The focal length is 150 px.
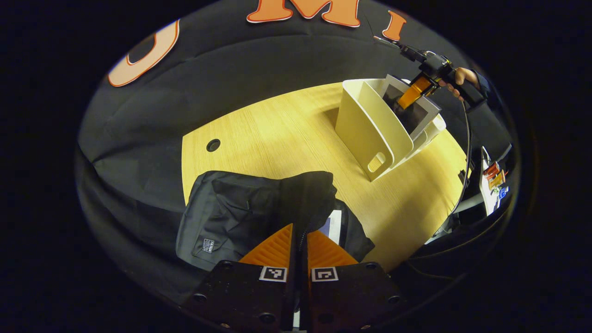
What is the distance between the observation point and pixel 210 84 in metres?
0.336

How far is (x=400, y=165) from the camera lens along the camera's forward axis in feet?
1.226

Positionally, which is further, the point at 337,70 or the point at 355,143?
the point at 337,70

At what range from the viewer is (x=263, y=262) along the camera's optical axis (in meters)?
0.078

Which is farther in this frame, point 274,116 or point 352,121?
point 274,116

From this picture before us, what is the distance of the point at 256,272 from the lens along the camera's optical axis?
0.203 ft

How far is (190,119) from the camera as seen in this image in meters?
0.416

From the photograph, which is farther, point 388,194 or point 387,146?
point 388,194

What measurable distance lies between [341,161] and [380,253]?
1.005 ft

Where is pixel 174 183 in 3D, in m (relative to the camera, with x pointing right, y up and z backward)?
(-0.543, -0.073, -0.502)

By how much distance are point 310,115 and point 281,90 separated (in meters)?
0.177

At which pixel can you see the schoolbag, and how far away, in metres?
(240, 213), 0.297 metres

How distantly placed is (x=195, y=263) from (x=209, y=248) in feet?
0.211

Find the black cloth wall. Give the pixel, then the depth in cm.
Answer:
[222,78], 33.7 cm

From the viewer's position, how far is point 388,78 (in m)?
0.258

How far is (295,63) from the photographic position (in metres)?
0.391

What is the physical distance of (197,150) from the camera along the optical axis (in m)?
0.444

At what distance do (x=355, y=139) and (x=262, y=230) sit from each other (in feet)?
1.099

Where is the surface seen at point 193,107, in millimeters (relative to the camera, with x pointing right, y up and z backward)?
(-352, 245, -380)

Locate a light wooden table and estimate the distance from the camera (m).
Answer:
(277, 134), 0.451 m
